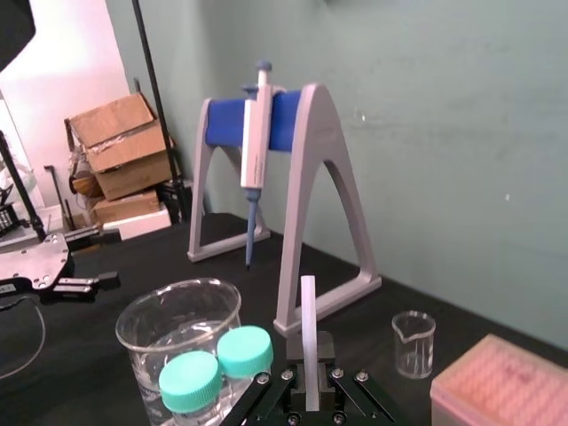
Which one is more distant from the lens: pixel (x=164, y=392) or pixel (x=460, y=177)?

pixel (x=460, y=177)

Would you say pixel (x=475, y=211) lies more than 200cm from where the camera is? Answer yes or no.

no

Report the depth value at pixel (x=331, y=154). In cm, please.

39.0

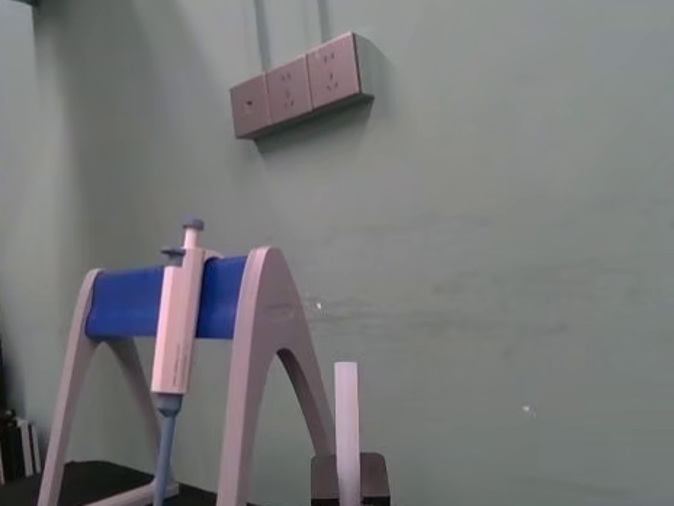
Which one is more distant from the lens: pixel (x=76, y=147) or pixel (x=227, y=95)?

pixel (x=76, y=147)

Would you say pixel (x=209, y=55) lies more than 45cm from where the camera is? Answer yes or no.

yes

Report the depth value at pixel (x=44, y=188). In cm, please.

150.3

